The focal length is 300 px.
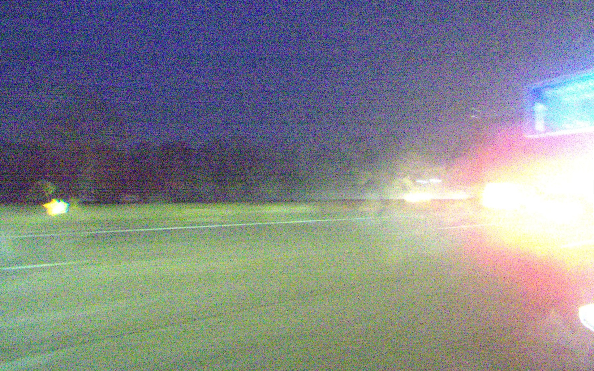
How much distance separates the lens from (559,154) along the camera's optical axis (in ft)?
65.5

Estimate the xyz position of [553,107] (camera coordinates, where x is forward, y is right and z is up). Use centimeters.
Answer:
(2017, 1685, 512)

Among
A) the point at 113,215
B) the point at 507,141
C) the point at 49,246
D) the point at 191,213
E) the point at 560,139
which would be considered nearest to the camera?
the point at 49,246

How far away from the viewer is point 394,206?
57.2 feet

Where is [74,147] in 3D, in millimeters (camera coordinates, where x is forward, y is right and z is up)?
(31155, -23016, 4020)

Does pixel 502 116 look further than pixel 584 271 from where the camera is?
Yes

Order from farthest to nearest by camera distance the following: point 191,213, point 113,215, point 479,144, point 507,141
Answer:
point 479,144 > point 507,141 > point 191,213 > point 113,215

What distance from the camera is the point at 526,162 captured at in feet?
71.1

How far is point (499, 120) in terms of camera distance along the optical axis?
23299mm

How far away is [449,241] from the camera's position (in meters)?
8.58

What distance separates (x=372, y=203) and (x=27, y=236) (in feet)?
46.3

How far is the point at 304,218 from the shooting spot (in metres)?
13.2

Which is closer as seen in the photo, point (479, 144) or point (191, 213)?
point (191, 213)

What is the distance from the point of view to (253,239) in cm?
794

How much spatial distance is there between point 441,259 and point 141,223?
9300 millimetres

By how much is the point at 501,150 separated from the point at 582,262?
17684 mm

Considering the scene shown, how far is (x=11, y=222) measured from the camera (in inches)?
347

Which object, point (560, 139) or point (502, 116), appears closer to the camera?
point (560, 139)

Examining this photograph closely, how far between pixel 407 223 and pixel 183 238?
27.3 feet

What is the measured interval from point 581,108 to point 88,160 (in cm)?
4157

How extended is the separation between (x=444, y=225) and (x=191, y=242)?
31.0 ft

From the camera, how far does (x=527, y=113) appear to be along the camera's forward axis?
2140cm

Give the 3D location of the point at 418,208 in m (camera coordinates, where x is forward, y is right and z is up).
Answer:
(18.32, 7.16, -1.22)
